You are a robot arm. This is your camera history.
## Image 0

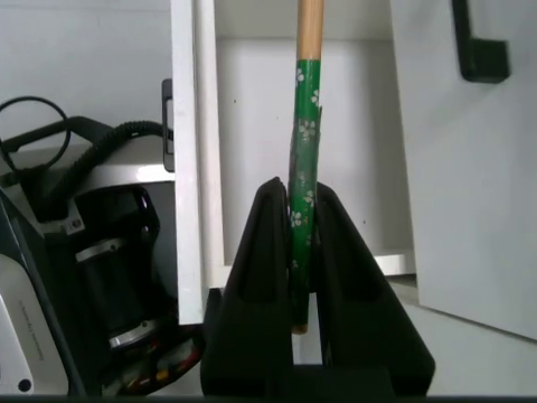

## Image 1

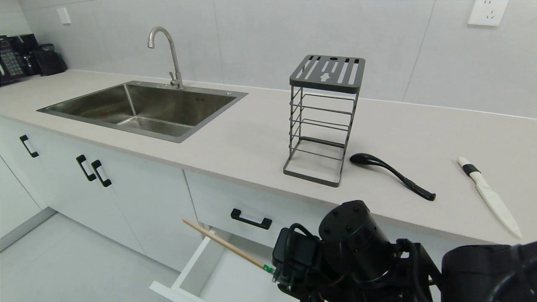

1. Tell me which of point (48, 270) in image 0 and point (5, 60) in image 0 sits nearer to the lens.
Point (48, 270) in image 0
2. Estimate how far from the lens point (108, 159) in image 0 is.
Approximately 0.587 metres
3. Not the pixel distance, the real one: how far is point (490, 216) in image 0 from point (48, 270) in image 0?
Approximately 0.305 metres
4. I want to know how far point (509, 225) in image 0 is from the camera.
Approximately 0.192 metres
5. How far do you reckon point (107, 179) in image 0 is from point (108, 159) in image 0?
Approximately 0.034 metres
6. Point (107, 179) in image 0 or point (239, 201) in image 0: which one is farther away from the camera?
Point (107, 179) in image 0
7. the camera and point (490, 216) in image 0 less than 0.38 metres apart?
Yes
